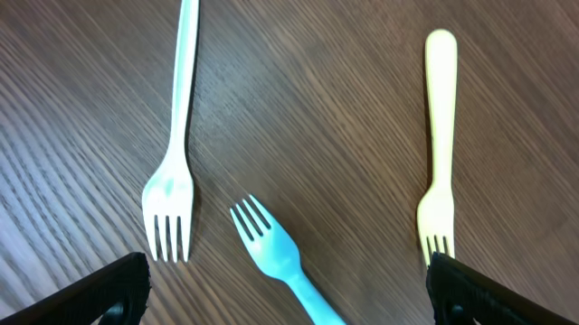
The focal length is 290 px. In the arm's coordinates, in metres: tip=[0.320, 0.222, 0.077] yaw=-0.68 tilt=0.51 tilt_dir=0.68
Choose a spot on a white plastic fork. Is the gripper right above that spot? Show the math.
White plastic fork: pixel (167, 190)
Where the gripper would land: (272, 224)
Gap right in the picture ≈ -0.062 m
Gap up in the picture ≈ 0.019 m
Picture right, in the arm's axes = (cos(yaw), sin(yaw)) = (cos(-0.68), sin(-0.68)) = (0.778, -0.629)
Picture up, in the arm's axes = (-sin(yaw), cos(yaw)) = (0.629, 0.778)
Move = gap right × picture right + gap up × picture up = -0.062 × (0.778, -0.629) + 0.019 × (0.629, 0.778) = (-0.036, 0.054) m
Target = tip + move = (0.320, 0.222) + (-0.036, 0.054) = (0.284, 0.276) m
Distance to move = √((-0.036)² + 0.054²) = 0.065 m
Lined up (within 0.02 m)? 0.065 ≥ 0.02, so no
